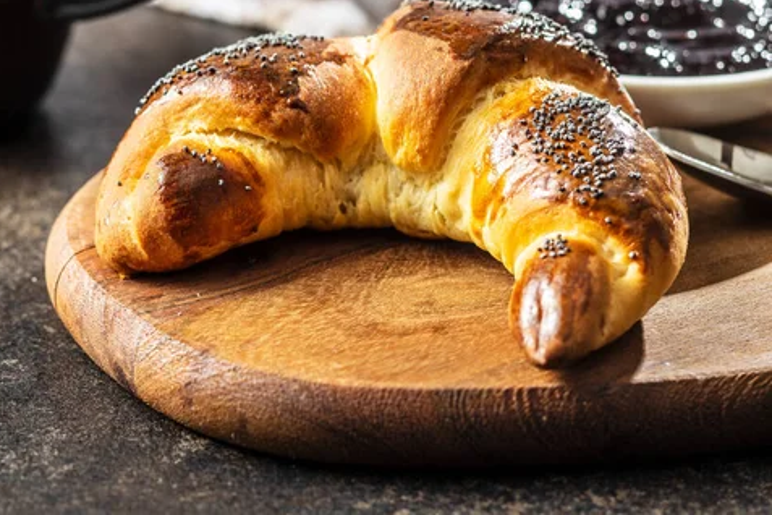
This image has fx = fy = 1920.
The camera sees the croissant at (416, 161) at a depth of 448 millimeters.
